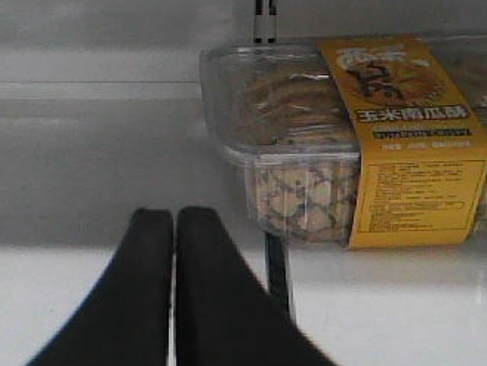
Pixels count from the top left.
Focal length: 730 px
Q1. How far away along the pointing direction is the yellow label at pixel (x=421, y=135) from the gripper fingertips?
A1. 26.6 cm forward.

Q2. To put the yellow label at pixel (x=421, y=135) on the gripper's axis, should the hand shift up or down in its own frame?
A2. Shift down.

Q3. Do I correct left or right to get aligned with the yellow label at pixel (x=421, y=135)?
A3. The yellow label at pixel (x=421, y=135)? right.

